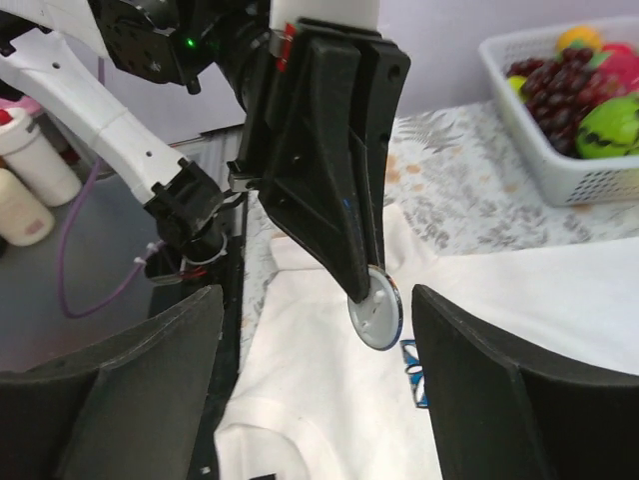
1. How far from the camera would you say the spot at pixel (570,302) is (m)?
I'd estimate 0.438 metres.
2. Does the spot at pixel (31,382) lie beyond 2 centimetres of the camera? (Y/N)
Y.
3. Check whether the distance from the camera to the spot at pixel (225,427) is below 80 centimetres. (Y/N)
Y.
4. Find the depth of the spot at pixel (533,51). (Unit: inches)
I'd say 25.6 inches.
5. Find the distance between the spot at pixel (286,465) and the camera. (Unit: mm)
It's 376 millimetres away.
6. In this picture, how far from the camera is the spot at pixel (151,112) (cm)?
74.3 centimetres.
